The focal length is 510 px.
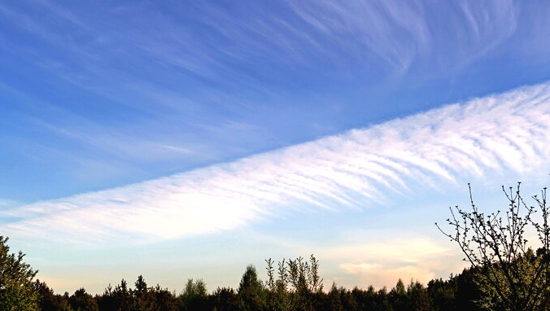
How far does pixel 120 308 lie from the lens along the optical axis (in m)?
64.6

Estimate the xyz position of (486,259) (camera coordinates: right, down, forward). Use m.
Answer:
(3.09, 1.52, 8.03)

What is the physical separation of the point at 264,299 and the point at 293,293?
142 ft

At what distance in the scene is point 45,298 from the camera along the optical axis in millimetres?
65337

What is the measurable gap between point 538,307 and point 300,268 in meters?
26.8

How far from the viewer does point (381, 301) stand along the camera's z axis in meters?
79.9

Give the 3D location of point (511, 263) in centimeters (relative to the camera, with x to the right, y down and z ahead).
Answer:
(345, 158, 806)

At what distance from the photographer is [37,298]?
45221mm

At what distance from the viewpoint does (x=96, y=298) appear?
242 ft

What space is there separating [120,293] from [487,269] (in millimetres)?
65582

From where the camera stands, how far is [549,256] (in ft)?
23.9

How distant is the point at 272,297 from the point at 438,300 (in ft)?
159

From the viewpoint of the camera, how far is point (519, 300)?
759 centimetres

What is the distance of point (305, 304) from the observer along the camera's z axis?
3333cm

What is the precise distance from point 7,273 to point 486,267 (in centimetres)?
4362

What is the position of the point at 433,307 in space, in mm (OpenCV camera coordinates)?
(20983, 20360, 72799)

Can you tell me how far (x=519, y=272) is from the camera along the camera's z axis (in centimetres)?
786
